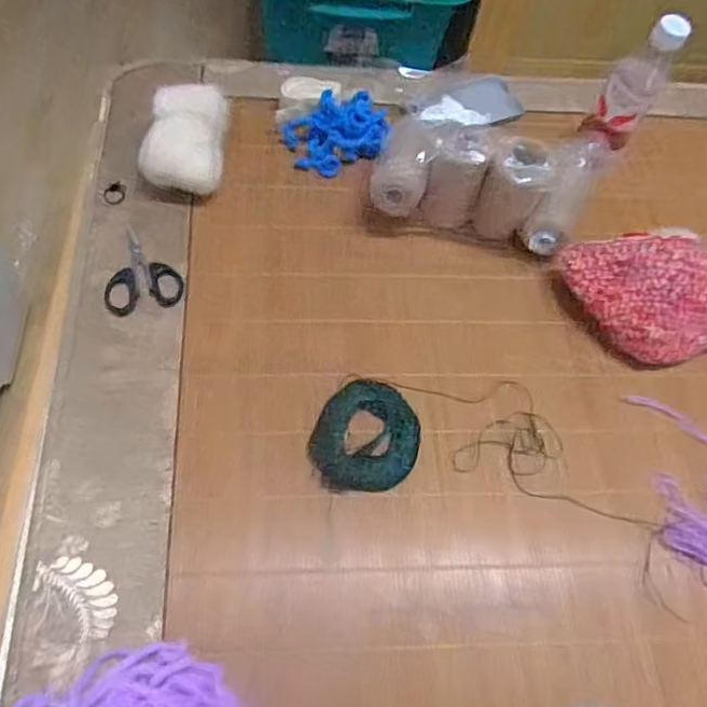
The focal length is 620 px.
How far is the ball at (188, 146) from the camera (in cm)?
67.1
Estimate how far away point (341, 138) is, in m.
0.70
